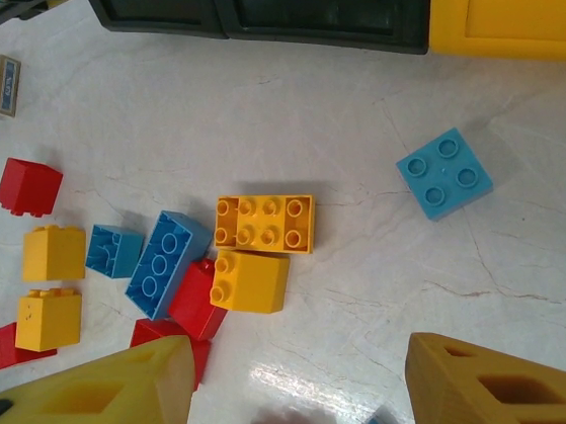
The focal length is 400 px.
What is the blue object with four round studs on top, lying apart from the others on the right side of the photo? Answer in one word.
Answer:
Brick
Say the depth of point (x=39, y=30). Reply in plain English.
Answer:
The range from the camera to point (x=39, y=30) is 394 mm.
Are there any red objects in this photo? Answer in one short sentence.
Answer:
Yes, there are several red objects on the left side.
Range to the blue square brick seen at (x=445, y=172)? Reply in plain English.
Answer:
The blue square brick seen at (x=445, y=172) lies at roughly 179 mm from the camera.
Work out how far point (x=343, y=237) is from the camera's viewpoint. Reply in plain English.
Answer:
The distance between the lens and point (x=343, y=237) is 221 mm.
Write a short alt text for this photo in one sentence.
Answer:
Red, yellow and blue toy bricks are scattered on a pale, cracked-looking surface below a yellow gripper's view.
